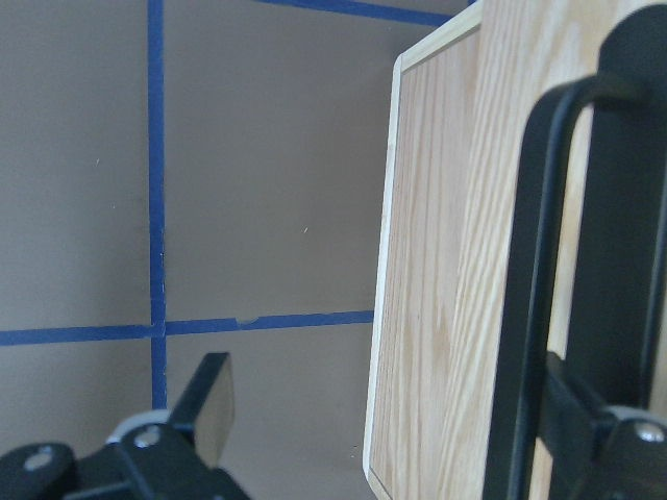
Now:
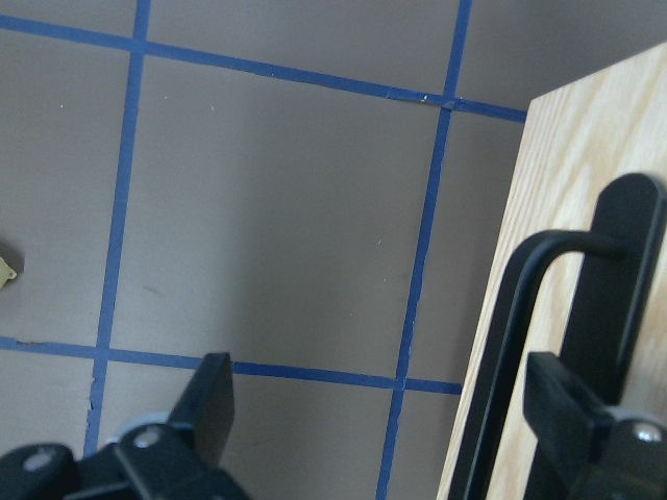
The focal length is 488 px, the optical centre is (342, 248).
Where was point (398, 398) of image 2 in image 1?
[160, 345]
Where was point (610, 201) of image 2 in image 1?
moved
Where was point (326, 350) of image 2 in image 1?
[54, 302]
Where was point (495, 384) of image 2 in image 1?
moved
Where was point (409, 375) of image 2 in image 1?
[168, 316]
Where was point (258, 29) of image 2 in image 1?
out of view
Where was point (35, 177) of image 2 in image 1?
out of view
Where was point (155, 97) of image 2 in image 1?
out of view
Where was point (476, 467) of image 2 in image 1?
moved
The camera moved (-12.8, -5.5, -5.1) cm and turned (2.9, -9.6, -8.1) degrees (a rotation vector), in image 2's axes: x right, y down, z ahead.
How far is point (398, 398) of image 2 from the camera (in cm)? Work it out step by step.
In image 1: (160, 345)
Lens distortion: small
Without the rotation = (160, 345) rotated by (-2.9, 9.6, 8.1) degrees = (234, 345)
Disparity in x = 234 − 398 = -164 px
Pixels from centre = 234 − 342 = -108 px
Depth = (focal length × move right − pixels from centre × move ahead) / disparity = (488 × (-12.8) − (-108) × (-5.1)) / (-164) = (-6246.4 − 550.8) / (-164) = -6797.2 / (-164) = 41.4 cm
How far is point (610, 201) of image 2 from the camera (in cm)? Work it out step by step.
In image 1: it moved, so can't triangulate
Depth ≈ 16.3 cm
